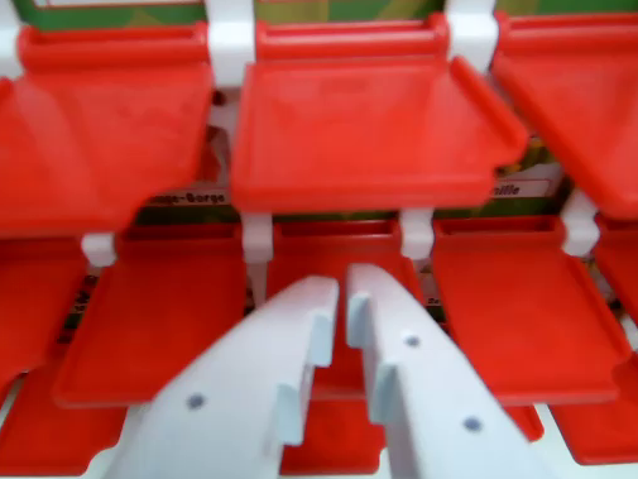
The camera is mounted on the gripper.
* **viewer distance to the spot at pixel (x=513, y=317):** 77mm
* **camera range to the spot at pixel (x=620, y=248):** 87mm
* **farther of the spot at pixel (x=484, y=210) and the spot at pixel (x=546, y=6):** the spot at pixel (x=484, y=210)
* **camera range to the spot at pixel (x=337, y=392):** 70mm
* **the spot at pixel (x=543, y=389) depth from viewpoint:** 68mm
